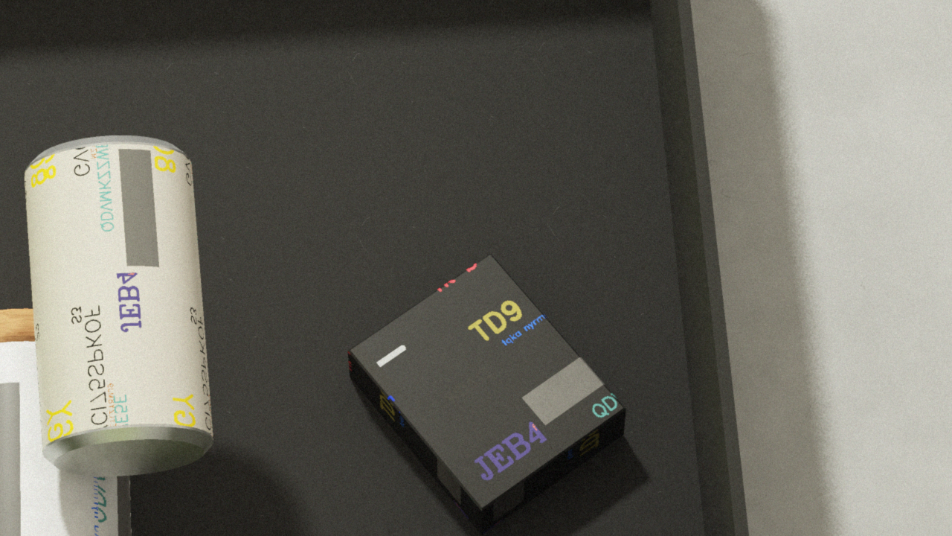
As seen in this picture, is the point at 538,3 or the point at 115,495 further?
the point at 538,3

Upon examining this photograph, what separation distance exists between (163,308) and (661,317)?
0.251 m

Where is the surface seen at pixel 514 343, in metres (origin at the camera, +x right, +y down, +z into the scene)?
(0.016, 0.031, 1.481)

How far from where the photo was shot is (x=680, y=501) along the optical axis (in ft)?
4.846

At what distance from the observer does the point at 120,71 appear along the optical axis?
5.158 ft

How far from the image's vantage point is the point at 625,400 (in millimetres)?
1498

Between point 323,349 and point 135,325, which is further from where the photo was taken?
point 323,349

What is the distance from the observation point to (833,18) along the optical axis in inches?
62.54

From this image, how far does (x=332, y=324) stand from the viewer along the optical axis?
1.515 metres

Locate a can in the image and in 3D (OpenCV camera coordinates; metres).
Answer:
[117, 307], at (-0.137, 0.015, 1.358)

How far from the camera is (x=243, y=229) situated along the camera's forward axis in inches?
60.46

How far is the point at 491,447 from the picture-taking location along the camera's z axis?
1.459 m

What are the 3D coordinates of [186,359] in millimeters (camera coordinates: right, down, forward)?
(-111, 35, 1366)

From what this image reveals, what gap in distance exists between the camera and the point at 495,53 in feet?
5.173

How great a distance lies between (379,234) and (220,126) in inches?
3.49

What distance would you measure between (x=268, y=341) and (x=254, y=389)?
0.023 metres

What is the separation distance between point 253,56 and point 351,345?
149 mm
